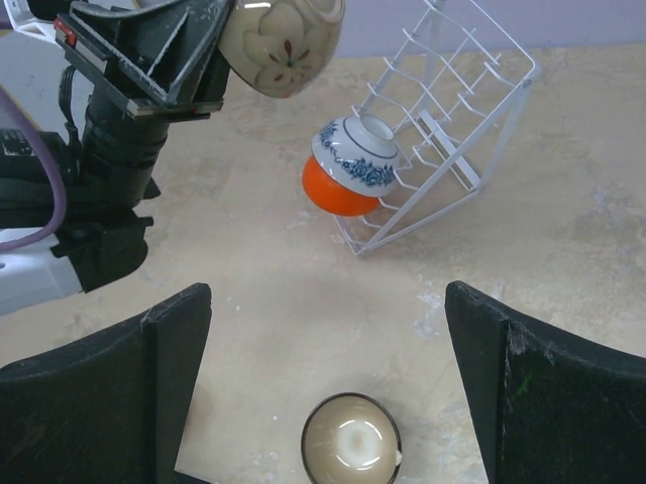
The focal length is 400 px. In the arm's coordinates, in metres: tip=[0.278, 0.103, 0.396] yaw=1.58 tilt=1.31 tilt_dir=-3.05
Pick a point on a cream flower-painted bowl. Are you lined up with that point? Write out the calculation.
Cream flower-painted bowl: pixel (283, 40)
Going straight down, the gripper lands at: (417, 376)
Error right in the image ~ -0.038 m
Error up in the image ~ 0.178 m
Image right, in the arm's axes = (cos(yaw), sin(yaw)) = (cos(1.58), sin(1.58)) = (-0.009, 1.000)
Image up, in the arm's axes = (-sin(yaw), cos(yaw)) = (-1.000, -0.009)
Move = error right * image right + error up * image up = -0.038 * (-0.009, 1.000) + 0.178 * (-1.000, -0.009) = (-0.178, -0.040) m
Target = tip + move = (0.278, 0.103) + (-0.178, -0.040) = (0.100, 0.063) m
Distance to move = sqrt((-0.178)**2 + (-0.040)**2) = 0.182 m
Lined up (within 0.02 m)? 0.182 >= 0.02, so no
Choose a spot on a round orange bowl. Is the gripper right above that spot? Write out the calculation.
Round orange bowl: pixel (338, 200)
Going straight down, the gripper lands at: (417, 376)
Error right in the image ~ -0.067 m
Error up in the image ~ 0.197 m
Image right, in the arm's axes = (cos(yaw), sin(yaw)) = (cos(1.58), sin(1.58)) = (-0.009, 1.000)
Image up, in the arm's axes = (-sin(yaw), cos(yaw)) = (-1.000, -0.009)
Move = error right * image right + error up * image up = -0.067 * (-0.009, 1.000) + 0.197 * (-1.000, -0.009) = (-0.196, -0.069) m
Target = tip + move = (0.278, 0.103) + (-0.196, -0.069) = (0.082, 0.034) m
Distance to move = sqrt((-0.196)**2 + (-0.069)**2) = 0.208 m
Lined up (within 0.02 m)? 0.208 >= 0.02, so no
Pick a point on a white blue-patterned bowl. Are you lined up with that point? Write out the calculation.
White blue-patterned bowl: pixel (355, 156)
Going straight down, the gripper lands at: (417, 376)
Error right in the image ~ -0.036 m
Error up in the image ~ 0.224 m
Image right, in the arm's axes = (cos(yaw), sin(yaw)) = (cos(1.58), sin(1.58)) = (-0.009, 1.000)
Image up, in the arm's axes = (-sin(yaw), cos(yaw)) = (-1.000, -0.009)
Move = error right * image right + error up * image up = -0.036 * (-0.009, 1.000) + 0.224 * (-1.000, -0.009) = (-0.224, -0.038) m
Target = tip + move = (0.278, 0.103) + (-0.224, -0.038) = (0.054, 0.065) m
Distance to move = sqrt((-0.224)**2 + (-0.038)**2) = 0.227 m
Lined up (within 0.02 m)? 0.227 >= 0.02, so no
